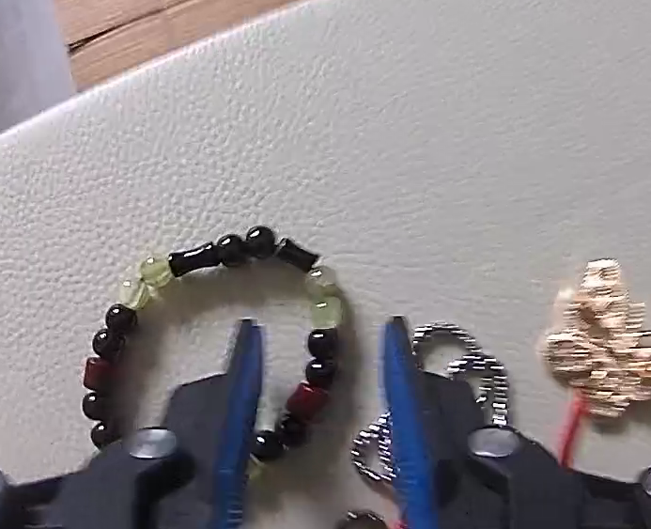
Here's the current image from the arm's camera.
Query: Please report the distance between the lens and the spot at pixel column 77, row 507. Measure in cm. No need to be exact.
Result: 7
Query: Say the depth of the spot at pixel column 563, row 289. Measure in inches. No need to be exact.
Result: 6
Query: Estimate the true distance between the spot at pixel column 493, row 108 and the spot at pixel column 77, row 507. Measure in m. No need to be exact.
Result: 0.13
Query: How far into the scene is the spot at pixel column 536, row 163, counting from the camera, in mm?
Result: 144
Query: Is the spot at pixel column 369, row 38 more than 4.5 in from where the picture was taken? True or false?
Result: true
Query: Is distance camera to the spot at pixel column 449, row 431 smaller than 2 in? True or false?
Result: false
